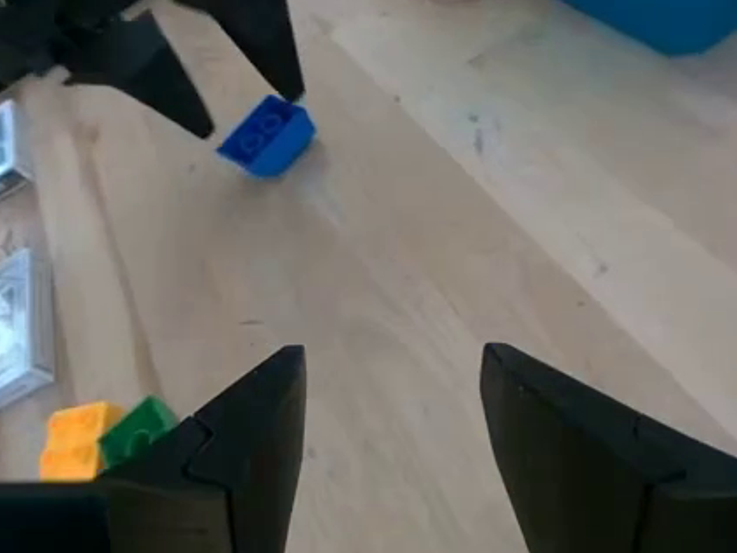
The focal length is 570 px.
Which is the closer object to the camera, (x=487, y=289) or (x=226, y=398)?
(x=226, y=398)

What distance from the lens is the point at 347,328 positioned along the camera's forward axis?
0.26 meters

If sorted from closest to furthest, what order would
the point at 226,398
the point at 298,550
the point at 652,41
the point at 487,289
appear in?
the point at 226,398, the point at 298,550, the point at 487,289, the point at 652,41

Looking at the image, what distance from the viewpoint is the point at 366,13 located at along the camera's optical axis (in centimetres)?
37.8

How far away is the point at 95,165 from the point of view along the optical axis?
388mm

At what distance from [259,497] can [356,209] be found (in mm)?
234

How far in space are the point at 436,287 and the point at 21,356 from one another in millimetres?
220

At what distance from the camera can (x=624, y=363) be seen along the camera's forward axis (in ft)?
0.71

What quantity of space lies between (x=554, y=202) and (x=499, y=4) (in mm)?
152

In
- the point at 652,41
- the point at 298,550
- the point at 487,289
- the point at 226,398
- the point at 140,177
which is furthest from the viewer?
the point at 140,177

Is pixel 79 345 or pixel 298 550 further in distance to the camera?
pixel 79 345

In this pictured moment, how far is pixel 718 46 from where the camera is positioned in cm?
27.8

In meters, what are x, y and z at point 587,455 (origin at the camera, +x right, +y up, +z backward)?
(0.026, -0.021, -0.069)

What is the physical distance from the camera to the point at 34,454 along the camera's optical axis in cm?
27.7

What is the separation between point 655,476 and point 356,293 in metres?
0.21

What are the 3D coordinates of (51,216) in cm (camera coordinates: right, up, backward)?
(-21.8, 4.1, -37.3)

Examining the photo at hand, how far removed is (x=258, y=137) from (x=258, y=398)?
0.26 m

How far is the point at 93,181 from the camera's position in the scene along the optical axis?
37.9cm

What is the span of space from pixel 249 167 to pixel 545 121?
156 millimetres

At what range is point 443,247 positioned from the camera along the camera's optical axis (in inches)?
10.50

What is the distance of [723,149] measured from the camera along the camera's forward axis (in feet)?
0.82

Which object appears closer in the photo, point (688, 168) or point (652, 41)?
point (688, 168)

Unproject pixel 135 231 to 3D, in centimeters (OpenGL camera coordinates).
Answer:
(-14.3, 2.7, -33.8)
